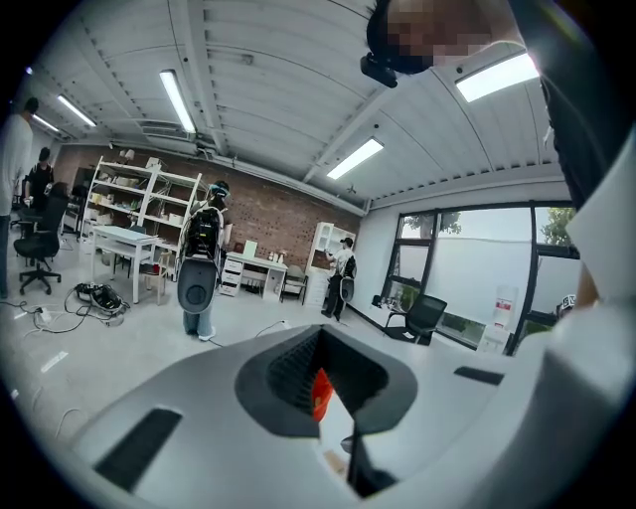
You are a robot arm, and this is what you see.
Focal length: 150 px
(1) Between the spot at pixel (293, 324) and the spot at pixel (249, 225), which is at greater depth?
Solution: spot at pixel (249, 225)
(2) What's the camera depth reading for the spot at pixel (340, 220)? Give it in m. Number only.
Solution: 3.75
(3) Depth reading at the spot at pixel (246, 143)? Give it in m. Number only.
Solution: 2.24
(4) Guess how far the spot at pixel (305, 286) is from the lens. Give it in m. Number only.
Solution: 3.05
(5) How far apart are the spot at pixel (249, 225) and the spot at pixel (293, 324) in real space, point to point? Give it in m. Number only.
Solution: 2.14
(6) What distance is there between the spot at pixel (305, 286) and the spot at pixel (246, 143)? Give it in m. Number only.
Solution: 3.02
